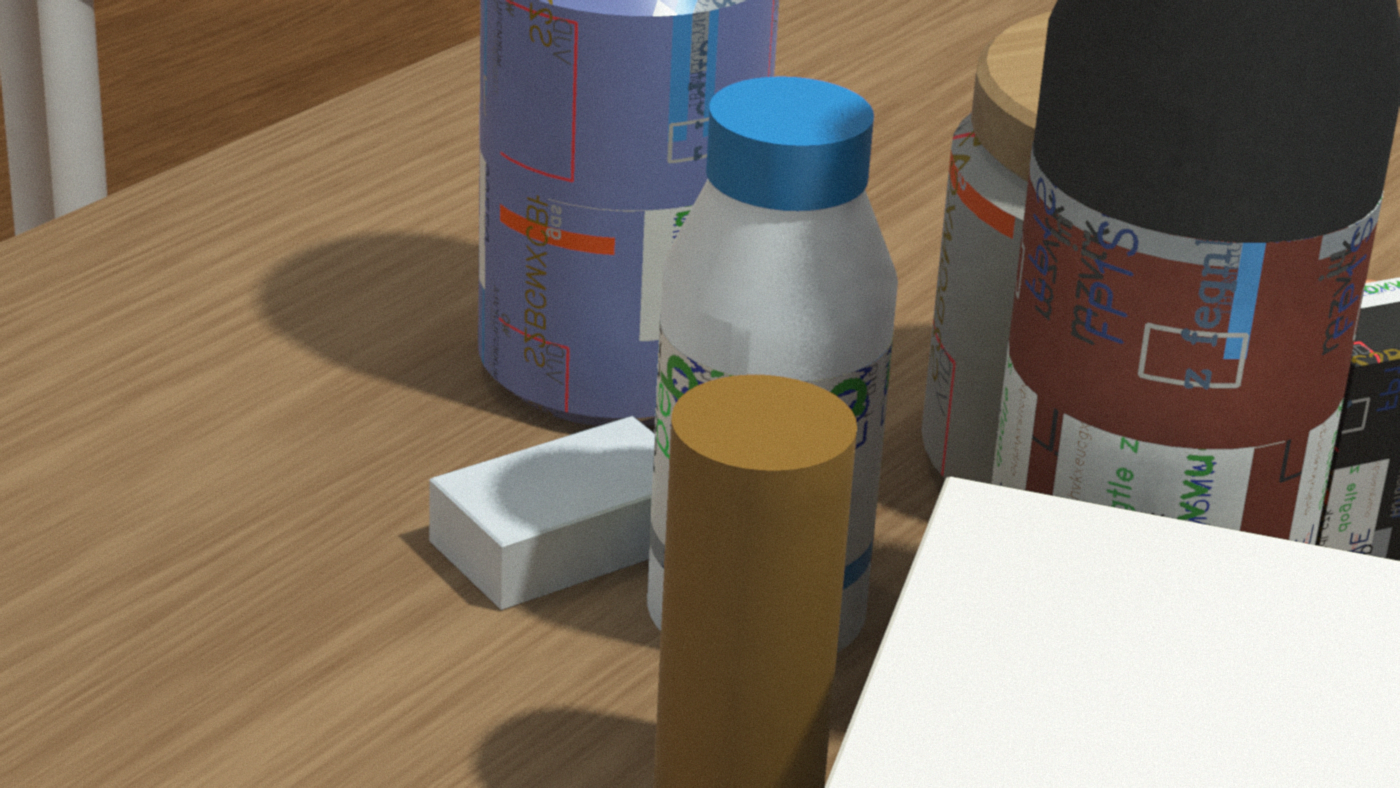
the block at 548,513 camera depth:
54.0 cm
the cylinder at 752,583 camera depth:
45.0 cm
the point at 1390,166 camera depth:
74.0 cm
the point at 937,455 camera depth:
58.0 cm
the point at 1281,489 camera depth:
46.8 cm
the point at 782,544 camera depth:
44.7 cm
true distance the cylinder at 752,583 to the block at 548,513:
9.9 cm
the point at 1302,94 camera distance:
42.7 cm
